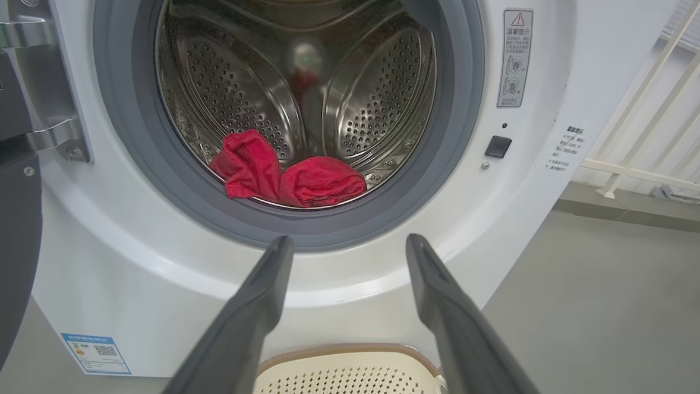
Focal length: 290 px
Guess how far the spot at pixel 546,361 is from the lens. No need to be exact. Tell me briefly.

Somewhere near 65 centimeters.

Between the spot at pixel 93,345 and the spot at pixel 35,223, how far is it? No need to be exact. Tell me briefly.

Estimated: 27 centimeters.

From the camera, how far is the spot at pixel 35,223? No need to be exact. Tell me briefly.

23 centimeters from the camera.

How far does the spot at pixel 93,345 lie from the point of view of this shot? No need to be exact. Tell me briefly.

Approximately 39 centimeters.

